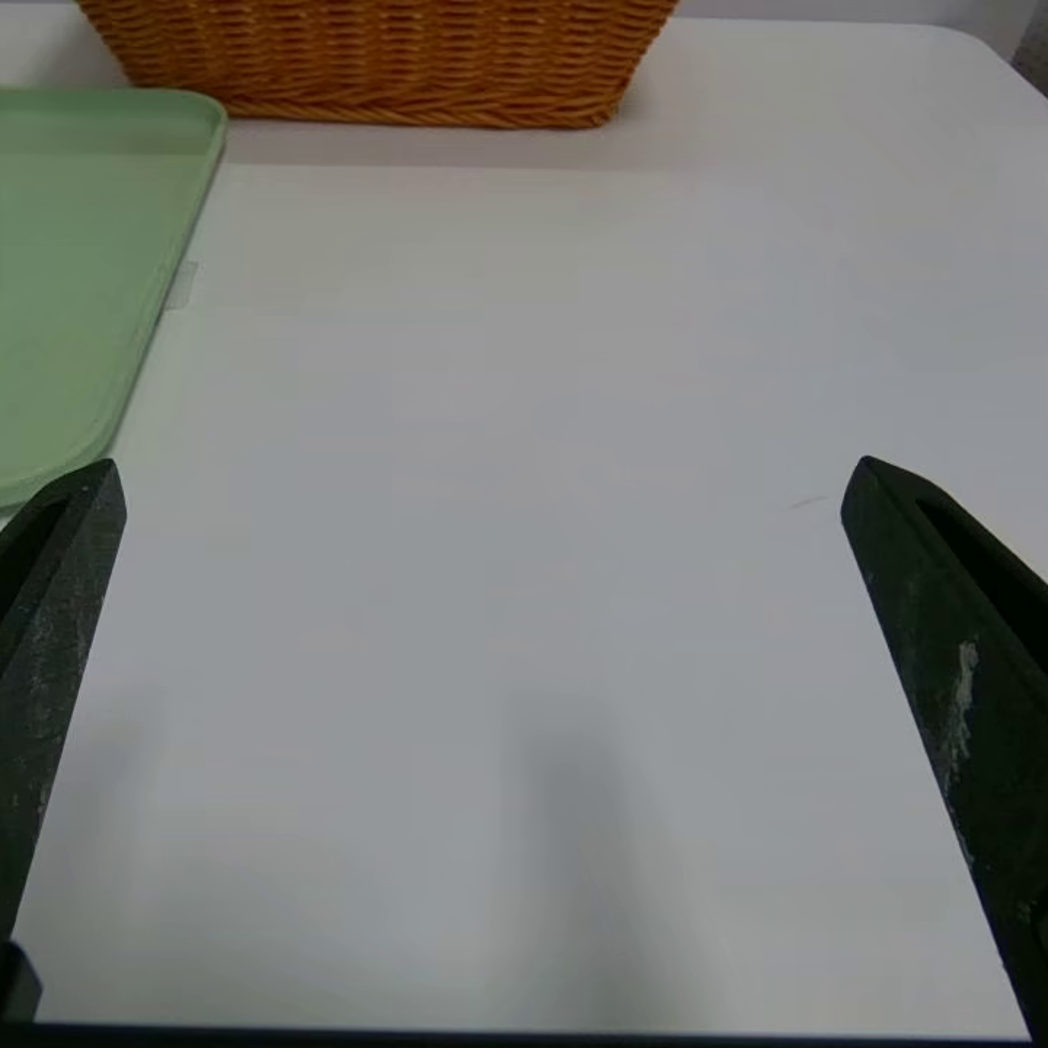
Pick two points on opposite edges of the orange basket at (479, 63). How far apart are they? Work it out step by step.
True size ≈ 22.9 cm
Edge pixels: (121, 64), (636, 64)
Size in pixels = 636 - 121 = 515 px
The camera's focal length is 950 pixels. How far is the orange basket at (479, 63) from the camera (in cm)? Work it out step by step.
Distance = focal length · true size / size in pixels = 950 · 22.9 / 515 = 42.2 cm
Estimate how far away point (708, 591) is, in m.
0.245
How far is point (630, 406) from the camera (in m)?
0.297
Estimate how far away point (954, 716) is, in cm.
9.3
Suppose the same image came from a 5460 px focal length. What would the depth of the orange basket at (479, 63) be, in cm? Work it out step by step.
Distance = focal length · true size / size in pixels = 5460 · 22.9 / 515 = 242.8 cm
